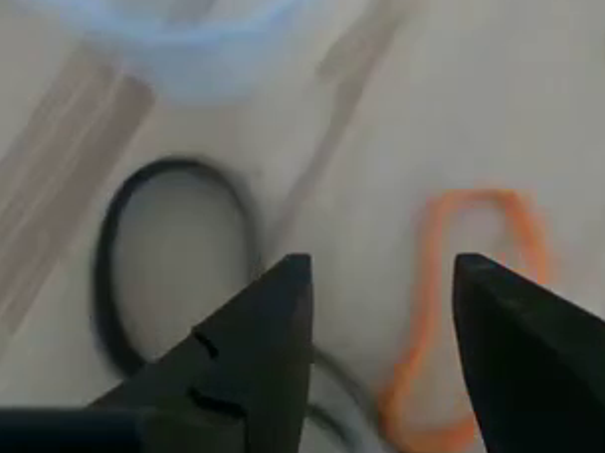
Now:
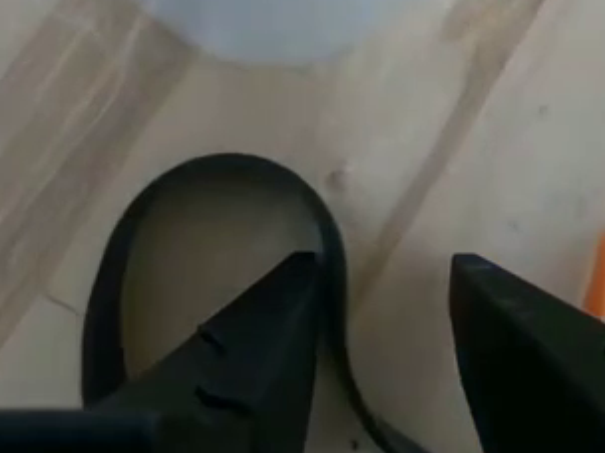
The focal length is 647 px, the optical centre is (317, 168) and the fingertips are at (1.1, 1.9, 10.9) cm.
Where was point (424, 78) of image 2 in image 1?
[308, 105]
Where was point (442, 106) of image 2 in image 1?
[322, 123]
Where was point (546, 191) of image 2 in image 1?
[394, 176]
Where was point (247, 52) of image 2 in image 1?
[191, 97]
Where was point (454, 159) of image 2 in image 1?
[331, 161]
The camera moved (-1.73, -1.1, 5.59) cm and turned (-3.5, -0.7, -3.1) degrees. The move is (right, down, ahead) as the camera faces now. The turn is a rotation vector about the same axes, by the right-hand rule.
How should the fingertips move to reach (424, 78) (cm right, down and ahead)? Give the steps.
Match in image 1: (308, 105)
Lens distortion: small
With the camera's turn undone = (308, 105) rotated by (3.5, 0.7, 3.1) degrees = (320, 65)
Shift in x = 320 - 424 = -104 px
Pixels from centre = 320 - 317 = 3 px
Depth = (focal length * move right - pixels from centre * move ahead) / shift = (647 * (-1.73) - 3 * 5.59) / (-104) = (-1119.31 - 16.77) / (-104) = -1136.08 / (-104) = 10.9 cm
Right of the camera = (x - centre x) * depth / focal length = (424 - 317) * 10.9 / 647 = 1.8 cm
Down from the camera = (y - centre y) * depth / focal length = (78 - 168) * 10.9 / 647 = -1.5 cm
Offset = (right, down, depth) - fingertips = (1.8, -1.5, 10.9) - (1.1, 1.9, 10.9) = (0.7, -3.4, 0.0) cm
Is that point where the fingertips would close? no
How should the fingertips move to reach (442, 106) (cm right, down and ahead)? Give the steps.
Match in image 1: (322, 123)
Lens distortion: small
With the camera's turn undone = (322, 123) rotated by (3.5, 0.7, 3.1) degrees = (333, 84)
Shift in x = 333 - 442 = -109 px
Pixels from centre = 333 - 317 = 16 px
Depth = (focal length * move right - pixels from centre * move ahead) / shift = (647 * (-1.73) - 16 * 5.59) / (-109) = (-1119.31 - 89.44) / (-109) = -1208.75 / (-109) = 11.1 cm
Right of the camera = (x - centre x) * depth / focal length = (442 - 317) * 11.1 / 647 = 2.1 cm
Down from the camera = (y - centre y) * depth / focal length = (106 - 168) * 11.1 / 647 = -1.1 cm
Offset = (right, down, depth) - fingertips = (2.1, -1.1, 11.1) - (1.1, 1.9, 10.9) = (1.0, -3.0, 0.2) cm
Is that point where the fingertips would close? no
